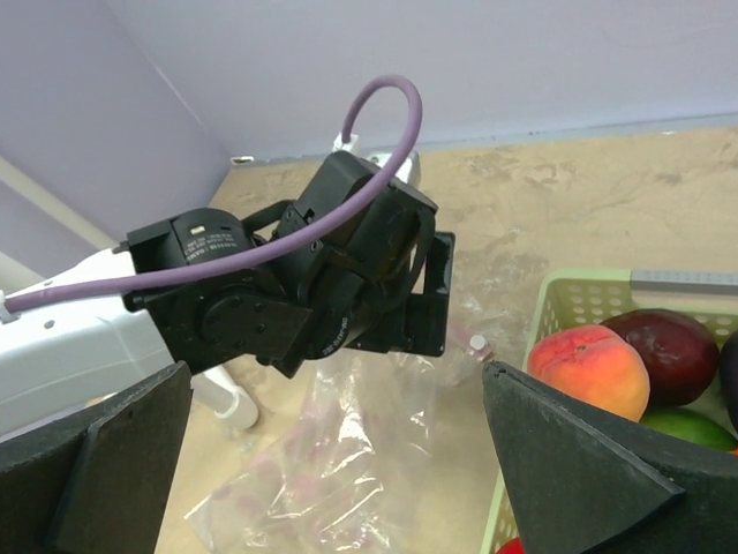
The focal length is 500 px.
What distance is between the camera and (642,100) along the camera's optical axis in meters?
0.587

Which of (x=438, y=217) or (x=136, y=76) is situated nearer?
(x=438, y=217)

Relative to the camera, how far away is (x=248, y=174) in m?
0.894

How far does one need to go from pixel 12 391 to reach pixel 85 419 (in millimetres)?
166

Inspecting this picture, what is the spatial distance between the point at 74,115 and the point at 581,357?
74.1 centimetres

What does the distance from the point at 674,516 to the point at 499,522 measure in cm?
31.1

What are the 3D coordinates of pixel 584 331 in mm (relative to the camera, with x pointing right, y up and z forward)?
(155, -40, 368)

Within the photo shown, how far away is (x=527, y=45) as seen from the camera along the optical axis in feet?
1.894

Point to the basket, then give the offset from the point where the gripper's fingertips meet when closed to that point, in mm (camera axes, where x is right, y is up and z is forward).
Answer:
(698, 281), offset (248, 25, 226)

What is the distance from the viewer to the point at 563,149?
2.008 ft

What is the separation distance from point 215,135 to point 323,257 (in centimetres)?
75.7

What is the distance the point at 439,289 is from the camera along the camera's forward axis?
14.36 inches

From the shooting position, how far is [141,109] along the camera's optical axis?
802mm

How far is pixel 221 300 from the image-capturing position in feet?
0.773

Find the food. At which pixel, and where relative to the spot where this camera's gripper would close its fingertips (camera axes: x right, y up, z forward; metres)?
[588,365], offset (0.152, -0.029, 0.184)

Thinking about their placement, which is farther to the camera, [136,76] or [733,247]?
[136,76]

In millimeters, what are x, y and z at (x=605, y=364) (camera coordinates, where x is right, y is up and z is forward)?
(152, -56, 329)

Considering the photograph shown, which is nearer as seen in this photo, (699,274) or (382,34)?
(699,274)

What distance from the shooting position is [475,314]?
53.2cm
